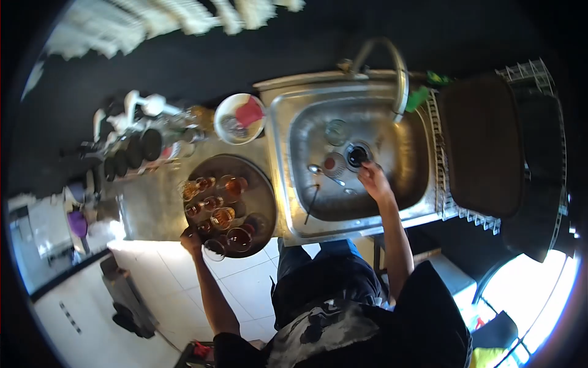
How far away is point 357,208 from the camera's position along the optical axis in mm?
672

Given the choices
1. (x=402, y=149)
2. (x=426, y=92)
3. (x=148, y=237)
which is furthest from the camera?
(x=148, y=237)

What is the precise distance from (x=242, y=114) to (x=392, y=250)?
21.35 inches

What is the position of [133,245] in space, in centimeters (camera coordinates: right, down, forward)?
(-198.5, 71.1, 156.6)

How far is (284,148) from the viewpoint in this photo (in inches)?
21.49

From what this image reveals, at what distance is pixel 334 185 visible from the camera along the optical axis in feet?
2.237

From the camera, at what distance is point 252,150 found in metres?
0.561

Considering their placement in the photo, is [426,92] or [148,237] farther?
[148,237]

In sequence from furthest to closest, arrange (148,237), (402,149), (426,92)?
(148,237)
(402,149)
(426,92)

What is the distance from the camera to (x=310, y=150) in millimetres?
653

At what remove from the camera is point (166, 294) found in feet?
5.676

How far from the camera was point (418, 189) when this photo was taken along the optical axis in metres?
0.595

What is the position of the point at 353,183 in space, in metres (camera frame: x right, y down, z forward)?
(0.209, -0.011, 0.662)

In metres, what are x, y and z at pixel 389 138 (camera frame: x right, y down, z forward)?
(0.352, -0.181, 0.625)

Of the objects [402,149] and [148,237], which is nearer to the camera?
[402,149]

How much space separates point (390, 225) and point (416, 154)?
1.111 ft

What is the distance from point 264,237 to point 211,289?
24.0 cm

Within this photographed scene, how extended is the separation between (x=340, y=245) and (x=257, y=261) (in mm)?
1064

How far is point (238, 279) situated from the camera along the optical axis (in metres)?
1.480

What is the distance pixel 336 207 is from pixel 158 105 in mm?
626

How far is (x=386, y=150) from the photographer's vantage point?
63.8 centimetres

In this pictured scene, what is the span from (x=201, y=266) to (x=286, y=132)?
0.469 meters
